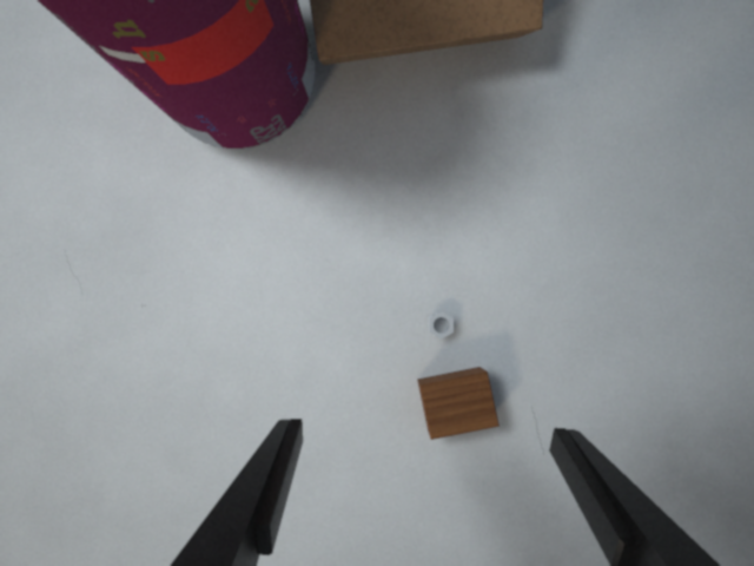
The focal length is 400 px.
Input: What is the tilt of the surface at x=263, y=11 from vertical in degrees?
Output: 0
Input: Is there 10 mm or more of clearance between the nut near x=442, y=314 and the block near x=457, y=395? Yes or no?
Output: Yes
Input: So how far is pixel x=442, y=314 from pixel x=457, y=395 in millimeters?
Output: 32
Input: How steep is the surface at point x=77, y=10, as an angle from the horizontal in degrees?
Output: 90
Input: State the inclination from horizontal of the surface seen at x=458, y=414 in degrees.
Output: 0
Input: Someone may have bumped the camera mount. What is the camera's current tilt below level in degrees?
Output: 86
